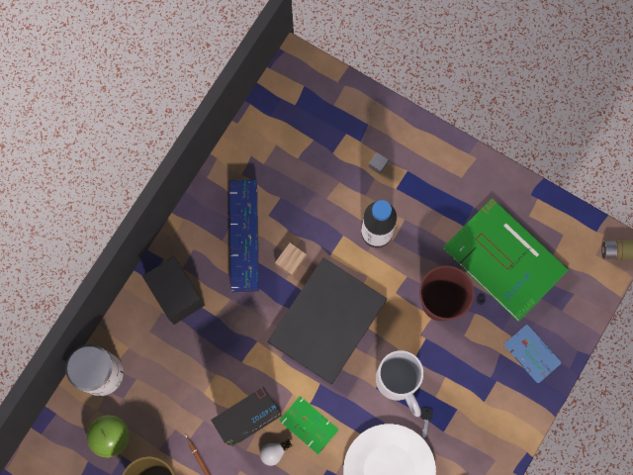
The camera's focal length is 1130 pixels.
the spot at pixel <542, 121> distance from the bottle @ <379, 224> ... 1.1 m
camera-nearest of the spot at pixel <542, 121> and the bulb @ <274, 452> ... the bulb @ <274, 452>
camera-to-card @ <309, 425> distance ... 1.9 m
the bottle @ <379, 224> camera distance ... 1.8 m
